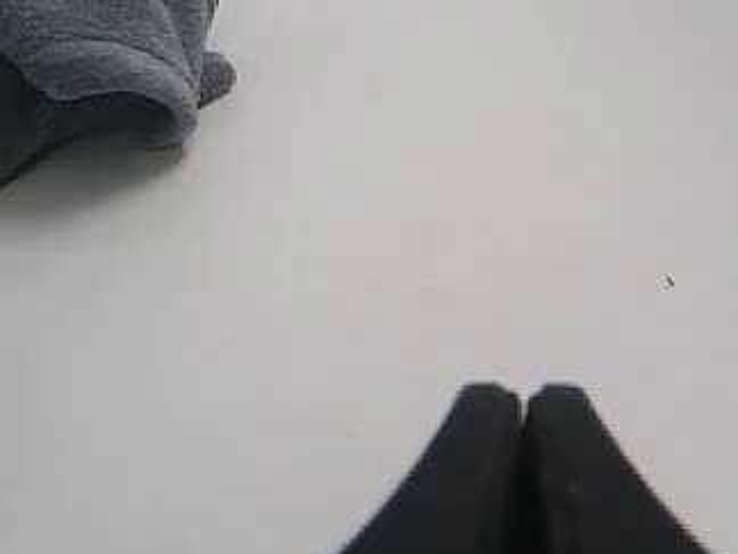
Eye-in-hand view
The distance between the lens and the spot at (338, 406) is 0.393 metres.
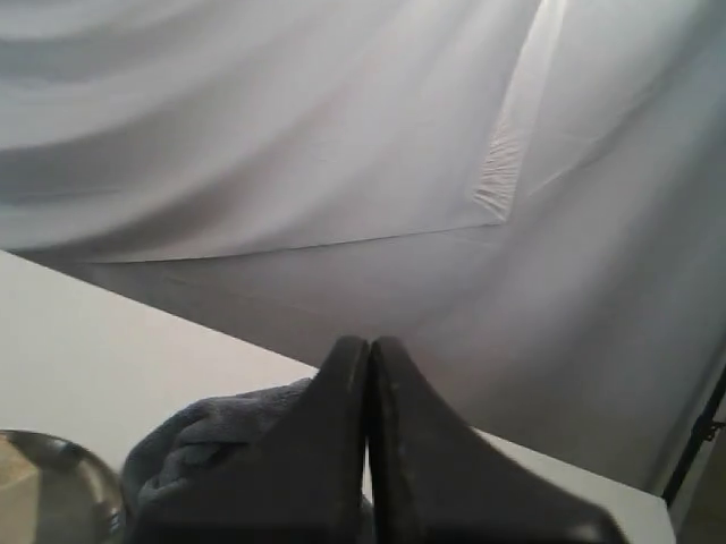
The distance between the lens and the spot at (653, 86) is 1.050 metres.
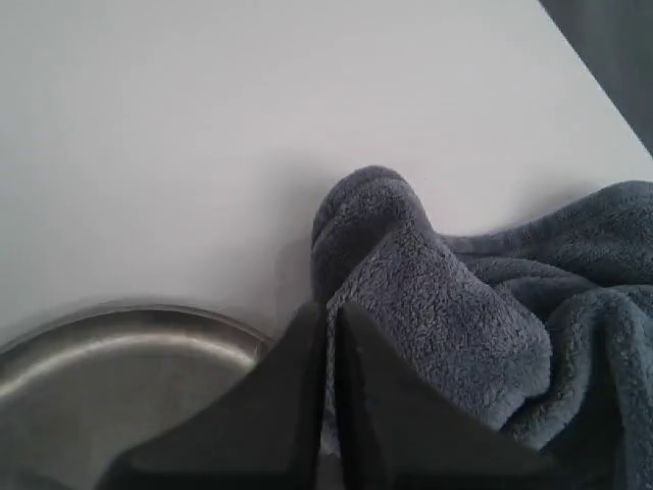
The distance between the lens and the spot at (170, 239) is 0.338 metres.
